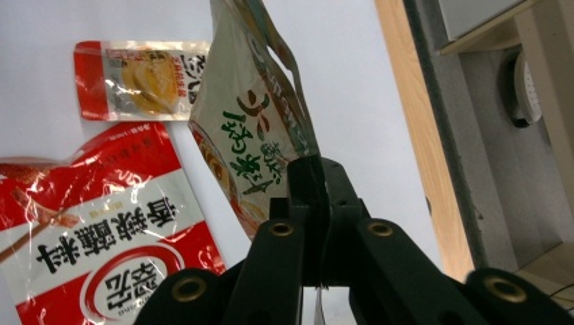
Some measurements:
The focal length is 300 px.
Please verify whether the lens is less than 40 cm from the point at (164, 274). Format: JSON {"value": true}
What's the distance from my viewpoint to the point at (291, 174)? Measure in centimetres. Format: JSON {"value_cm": 9.5}
How far away from the viewer does the point at (448, 209) sit? Measure in centimetres. Format: JSON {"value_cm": 47.6}
Which is farther out, the point at (287, 102) or the point at (525, 155)? Format: JSON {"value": "point at (525, 155)"}
how far is the point at (448, 209) from the point at (493, 145) in real life
Measure in centimetres. Format: JSON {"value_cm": 128.3}
How far away from the viewer does the point at (91, 290) sit? Measure in centimetres. Format: JSON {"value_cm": 25.1}
